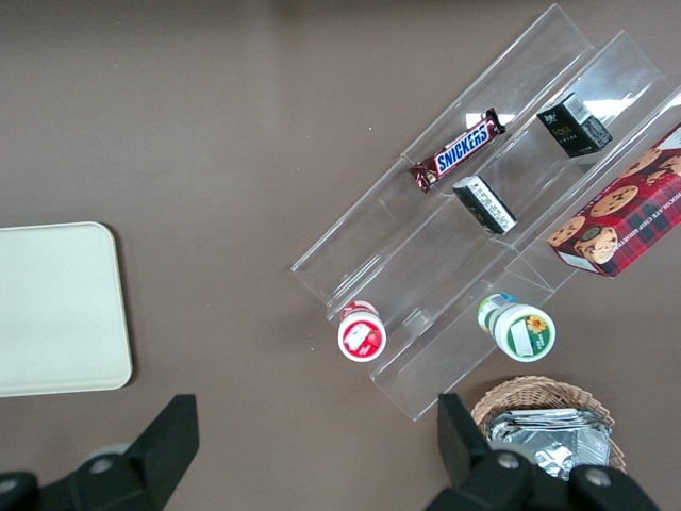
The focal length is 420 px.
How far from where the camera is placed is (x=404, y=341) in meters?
0.588

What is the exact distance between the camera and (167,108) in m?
0.605

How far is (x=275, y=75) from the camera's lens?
0.598 metres

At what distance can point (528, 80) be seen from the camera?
1.934 ft

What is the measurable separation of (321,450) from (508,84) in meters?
0.605

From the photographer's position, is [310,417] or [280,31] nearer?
[280,31]

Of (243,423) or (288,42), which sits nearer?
(288,42)

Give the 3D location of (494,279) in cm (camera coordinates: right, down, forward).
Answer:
(18.2, 3.4, 52.4)

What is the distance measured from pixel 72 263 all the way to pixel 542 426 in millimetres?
705

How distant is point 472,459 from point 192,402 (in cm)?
8.8

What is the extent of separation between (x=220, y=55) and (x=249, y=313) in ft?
1.219

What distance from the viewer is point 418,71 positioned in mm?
596

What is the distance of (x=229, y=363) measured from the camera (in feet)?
2.105

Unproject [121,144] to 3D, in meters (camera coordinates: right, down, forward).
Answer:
(-0.324, -0.156, 0.612)

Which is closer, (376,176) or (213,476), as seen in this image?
(376,176)

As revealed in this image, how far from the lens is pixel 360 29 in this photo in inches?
23.24

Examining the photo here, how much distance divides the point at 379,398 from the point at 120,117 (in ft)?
1.838

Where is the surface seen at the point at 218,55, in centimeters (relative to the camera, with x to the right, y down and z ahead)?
(-18.0, -27.6, 59.6)

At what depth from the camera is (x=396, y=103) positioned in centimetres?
60.1

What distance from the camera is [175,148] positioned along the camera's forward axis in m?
0.611

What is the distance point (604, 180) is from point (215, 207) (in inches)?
20.52
